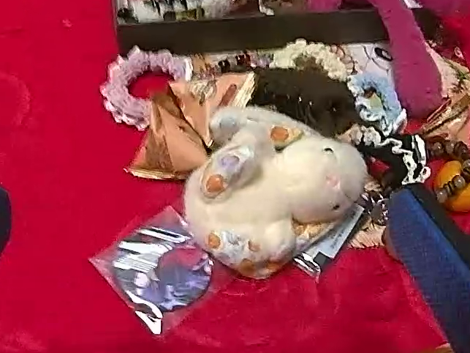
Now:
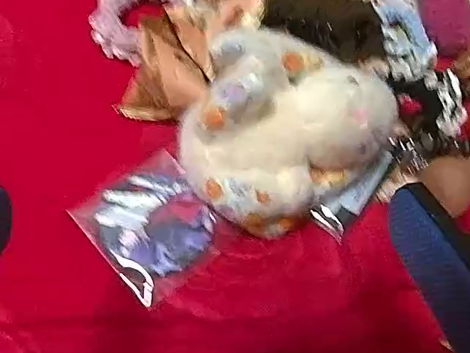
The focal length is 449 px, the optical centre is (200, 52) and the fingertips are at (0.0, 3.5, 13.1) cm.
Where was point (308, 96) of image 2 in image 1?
[291, 162]
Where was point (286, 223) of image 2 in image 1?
[273, 266]
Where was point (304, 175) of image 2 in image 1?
[288, 228]
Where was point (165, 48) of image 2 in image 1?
[170, 120]
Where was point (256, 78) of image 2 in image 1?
[248, 150]
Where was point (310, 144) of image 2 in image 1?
[292, 203]
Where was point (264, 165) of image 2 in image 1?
[255, 221]
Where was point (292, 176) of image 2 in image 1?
[277, 228]
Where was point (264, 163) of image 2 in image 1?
[255, 219]
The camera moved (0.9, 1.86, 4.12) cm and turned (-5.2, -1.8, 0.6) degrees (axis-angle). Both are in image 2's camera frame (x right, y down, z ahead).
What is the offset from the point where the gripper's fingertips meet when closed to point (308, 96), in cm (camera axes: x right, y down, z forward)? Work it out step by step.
In image 1: (291, 162)
Lens distortion: too large to triangulate
Estimated depth ~ 20.3 cm
Right of the camera = (x - centre x) * depth / focal length = (308 - 200) * 20.3 / 449 = 4.9 cm
Down from the camera = (y - centre y) * depth / focal length = (96 - 52) * 20.3 / 449 = 2.0 cm
Offset = (right, down, depth) - fingertips = (4.9, 2.0, 20.3) - (0.0, 3.5, 13.1) = (4.9, -1.5, 7.2) cm
Would closing now pinch that exact spot? no
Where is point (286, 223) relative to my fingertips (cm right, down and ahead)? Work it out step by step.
In image 1: (273, 266)
Lens distortion: too large to triangulate
Estimated depth ~ 19.8 cm
Right of the camera ~ 4.1 cm
Down from the camera ~ 8.0 cm
Offset = (right, down, depth) - fingertips = (4.1, 8.0, 19.8) - (0.0, 3.5, 13.1) = (4.1, 4.5, 6.7) cm
Would closing now pinch that exact spot? no
